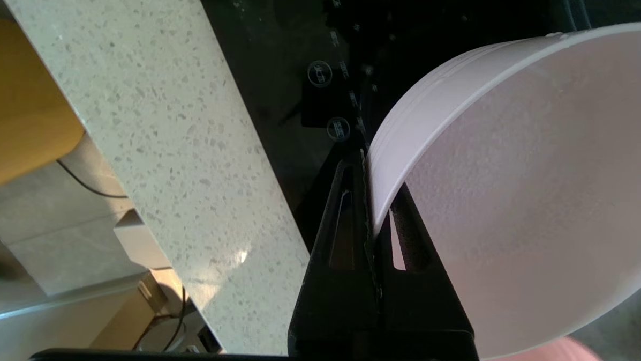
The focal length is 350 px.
Query: Which sits closer to the camera, the spot at (472,236) or the spot at (117,304), in this frame?
Result: I'd say the spot at (472,236).
Query: How far into the scene is the pale pink-white bowl at (522,197), counting from the camera?
Result: Around 0.174 m.
Query: What is the depth value of the spot at (90,307)?
Result: I'd say 1.253 m.
Query: Quick one: the spot at (117,319) or the spot at (168,229), which is farther out from the camera?
Result: The spot at (117,319), I'd say.
Query: Which of these two is further from the camera: the spot at (586,273), the spot at (56,286)?
Result: Farther: the spot at (56,286)
Query: What distance is there between the spot at (117,304) and the spot at (56,286)?
Result: Roughly 0.373 m in a straight line.
Query: how far between the pale pink-white bowl at (522,197) and the spot at (472,236)
Result: 0.032 m
